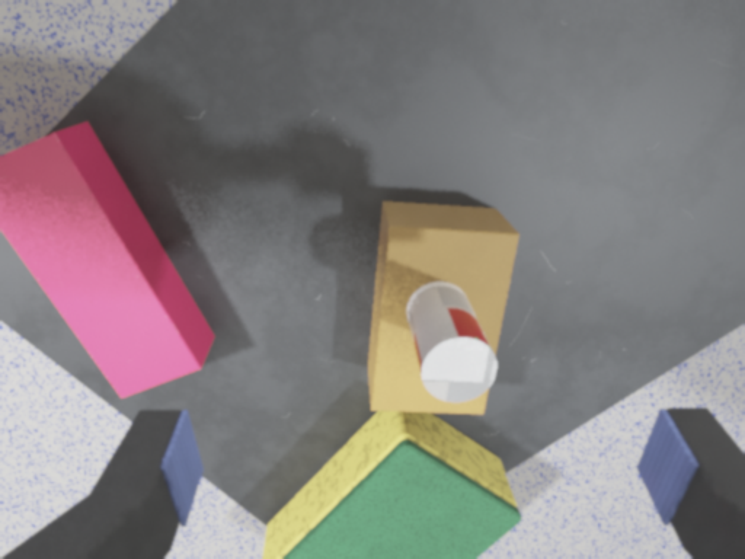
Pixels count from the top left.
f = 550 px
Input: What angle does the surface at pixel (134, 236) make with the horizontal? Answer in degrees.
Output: 90
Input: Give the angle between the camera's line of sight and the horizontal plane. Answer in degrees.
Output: 66
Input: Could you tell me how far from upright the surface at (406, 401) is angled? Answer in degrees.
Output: 90
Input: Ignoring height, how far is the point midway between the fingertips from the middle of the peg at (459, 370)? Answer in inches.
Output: 1.0
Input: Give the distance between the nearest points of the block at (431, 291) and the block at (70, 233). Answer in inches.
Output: 2.7
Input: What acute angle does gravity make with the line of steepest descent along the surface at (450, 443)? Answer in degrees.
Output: 0
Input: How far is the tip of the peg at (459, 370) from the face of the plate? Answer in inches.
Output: 1.6
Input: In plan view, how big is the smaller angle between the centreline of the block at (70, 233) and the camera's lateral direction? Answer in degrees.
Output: 69
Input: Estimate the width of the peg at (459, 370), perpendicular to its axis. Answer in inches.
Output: 0.9
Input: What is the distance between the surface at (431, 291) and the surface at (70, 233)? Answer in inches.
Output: 5.1
